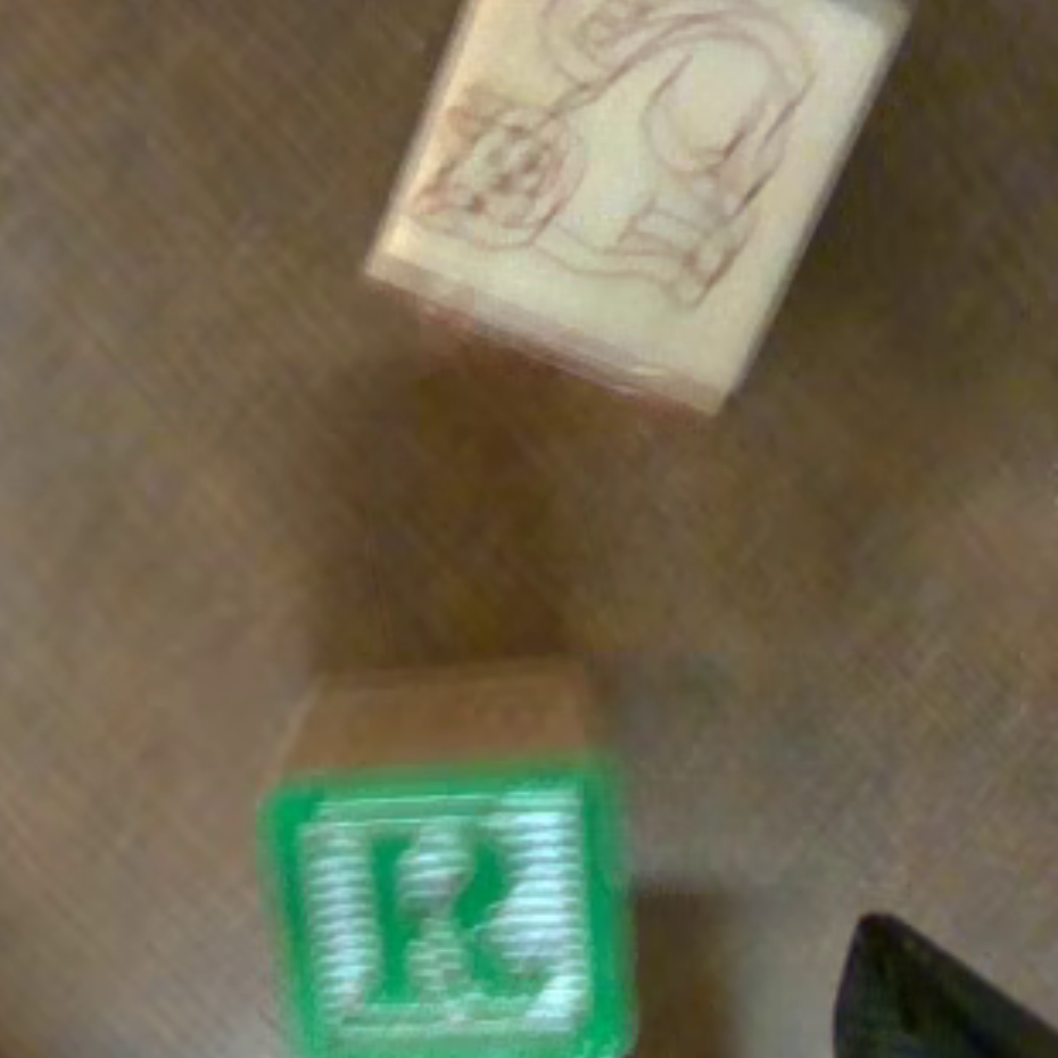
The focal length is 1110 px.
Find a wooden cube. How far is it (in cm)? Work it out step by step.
Location: (643, 117)
Opposite edges: (449, 59), (818, 220)
Size in pixels = √((818 - 449)² + (220 - 59)²) = 403 px
Physical size ≈ 3.0 cm
Distance from the camera = focal length × physical size / size in pixels = 1110 × 3.0 / 403 = 8.3 cm
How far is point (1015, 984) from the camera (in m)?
0.126
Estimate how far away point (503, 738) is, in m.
0.102
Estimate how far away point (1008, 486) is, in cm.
11.6
